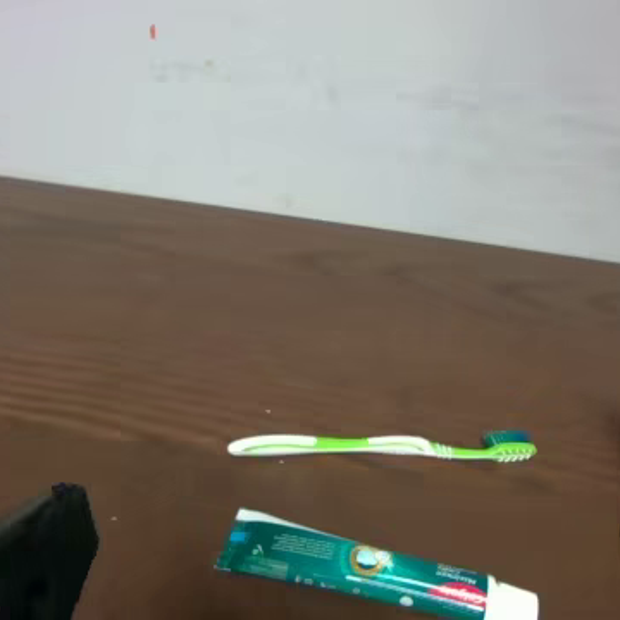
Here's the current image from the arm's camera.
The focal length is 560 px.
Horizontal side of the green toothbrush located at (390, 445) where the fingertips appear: left
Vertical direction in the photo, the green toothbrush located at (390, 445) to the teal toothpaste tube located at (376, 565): down.
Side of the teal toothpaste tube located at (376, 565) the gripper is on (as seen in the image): left
